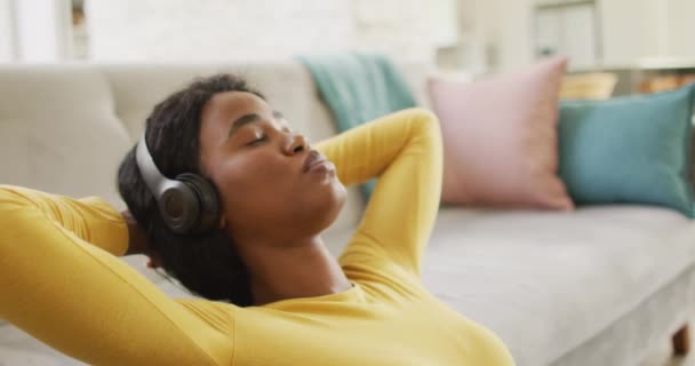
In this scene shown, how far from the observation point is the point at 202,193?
0.94 meters

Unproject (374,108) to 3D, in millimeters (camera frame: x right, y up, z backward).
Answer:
(76, 212, -2201)

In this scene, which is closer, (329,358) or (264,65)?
(329,358)

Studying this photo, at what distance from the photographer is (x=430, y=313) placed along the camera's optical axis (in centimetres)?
104

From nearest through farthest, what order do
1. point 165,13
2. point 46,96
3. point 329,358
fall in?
point 329,358 → point 46,96 → point 165,13

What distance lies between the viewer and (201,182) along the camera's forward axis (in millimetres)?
950

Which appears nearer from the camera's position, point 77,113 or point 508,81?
point 77,113

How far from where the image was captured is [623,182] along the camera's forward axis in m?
2.15

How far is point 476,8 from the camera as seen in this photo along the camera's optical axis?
7176 millimetres

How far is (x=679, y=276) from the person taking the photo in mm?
2037

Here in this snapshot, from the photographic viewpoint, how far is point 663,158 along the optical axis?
214cm

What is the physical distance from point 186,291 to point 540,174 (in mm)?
1331

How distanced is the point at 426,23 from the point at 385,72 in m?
1.90

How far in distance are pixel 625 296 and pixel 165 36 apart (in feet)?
8.13

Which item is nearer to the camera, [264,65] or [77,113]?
[77,113]

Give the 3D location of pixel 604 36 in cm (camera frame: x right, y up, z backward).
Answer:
(225, 129, -683)

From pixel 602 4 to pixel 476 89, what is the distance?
499 cm

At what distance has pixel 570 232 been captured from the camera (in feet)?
6.13

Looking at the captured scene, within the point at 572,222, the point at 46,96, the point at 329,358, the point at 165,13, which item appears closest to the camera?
the point at 329,358

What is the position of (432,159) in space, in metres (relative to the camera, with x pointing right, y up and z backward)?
(0.15, 0.04, -1.33)

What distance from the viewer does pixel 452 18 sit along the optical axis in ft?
19.4

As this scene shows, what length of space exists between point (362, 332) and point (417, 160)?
445 millimetres

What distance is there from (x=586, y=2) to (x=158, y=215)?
21.3 feet
